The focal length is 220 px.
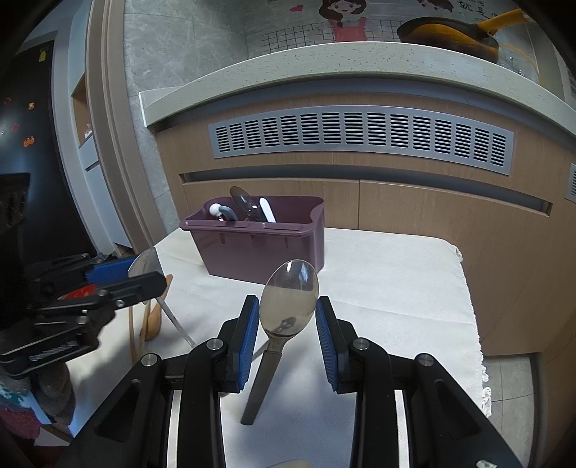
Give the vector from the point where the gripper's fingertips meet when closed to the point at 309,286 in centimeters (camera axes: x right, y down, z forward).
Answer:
(1.1, -1.3, -0.7)

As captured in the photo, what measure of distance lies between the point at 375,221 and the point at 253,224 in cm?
24.4

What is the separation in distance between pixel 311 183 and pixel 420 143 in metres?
0.211

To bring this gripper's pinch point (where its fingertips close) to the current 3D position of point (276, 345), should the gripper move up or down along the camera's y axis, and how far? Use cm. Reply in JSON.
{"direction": "down", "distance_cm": 2.1}

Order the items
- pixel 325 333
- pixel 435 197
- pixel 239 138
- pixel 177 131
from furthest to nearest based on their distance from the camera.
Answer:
1. pixel 177 131
2. pixel 239 138
3. pixel 435 197
4. pixel 325 333

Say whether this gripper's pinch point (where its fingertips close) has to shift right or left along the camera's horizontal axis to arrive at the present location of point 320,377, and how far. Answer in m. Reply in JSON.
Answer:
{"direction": "right", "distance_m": 0.032}

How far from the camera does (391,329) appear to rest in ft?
0.717

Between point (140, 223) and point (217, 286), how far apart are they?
348mm

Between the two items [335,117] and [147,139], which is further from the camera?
[147,139]

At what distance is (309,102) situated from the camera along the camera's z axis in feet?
1.022

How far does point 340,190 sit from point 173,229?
1.569ft

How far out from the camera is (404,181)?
33.2cm

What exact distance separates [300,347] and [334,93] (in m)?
0.364

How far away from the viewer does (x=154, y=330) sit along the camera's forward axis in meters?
0.249

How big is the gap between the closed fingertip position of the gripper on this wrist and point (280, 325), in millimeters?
16

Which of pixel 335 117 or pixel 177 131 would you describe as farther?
pixel 177 131

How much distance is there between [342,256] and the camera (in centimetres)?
34.6

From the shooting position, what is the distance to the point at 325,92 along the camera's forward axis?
292mm

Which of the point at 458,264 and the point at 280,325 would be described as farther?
the point at 458,264

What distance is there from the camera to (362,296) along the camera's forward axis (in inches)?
10.61

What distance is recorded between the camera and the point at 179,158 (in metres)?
0.482

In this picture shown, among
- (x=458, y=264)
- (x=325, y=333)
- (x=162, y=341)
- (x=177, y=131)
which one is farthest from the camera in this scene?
(x=177, y=131)

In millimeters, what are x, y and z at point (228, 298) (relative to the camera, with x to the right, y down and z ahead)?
(-82, 76, 297)

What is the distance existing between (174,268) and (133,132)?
0.357 meters

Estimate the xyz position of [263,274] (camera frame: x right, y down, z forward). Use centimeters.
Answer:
(-3.2, 4.1, 29.9)

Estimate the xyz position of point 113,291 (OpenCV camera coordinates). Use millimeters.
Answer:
(-106, 29, 103)

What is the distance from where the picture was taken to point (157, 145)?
0.481 metres
